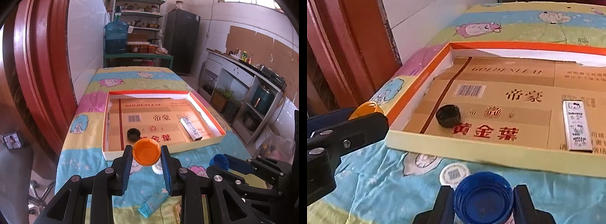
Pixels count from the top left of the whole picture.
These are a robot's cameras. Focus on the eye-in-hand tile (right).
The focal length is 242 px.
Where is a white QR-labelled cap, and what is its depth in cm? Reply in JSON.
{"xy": [452, 174], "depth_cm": 22.7}
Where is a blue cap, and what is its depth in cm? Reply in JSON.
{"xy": [484, 201], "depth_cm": 11.9}
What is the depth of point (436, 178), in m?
0.24
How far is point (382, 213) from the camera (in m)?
0.21
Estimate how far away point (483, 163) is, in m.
0.24
